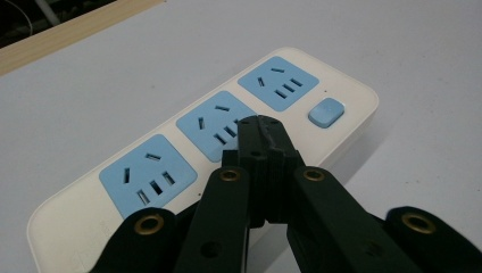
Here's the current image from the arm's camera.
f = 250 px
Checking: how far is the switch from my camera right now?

0.122 m.

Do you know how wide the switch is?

0.012 m.

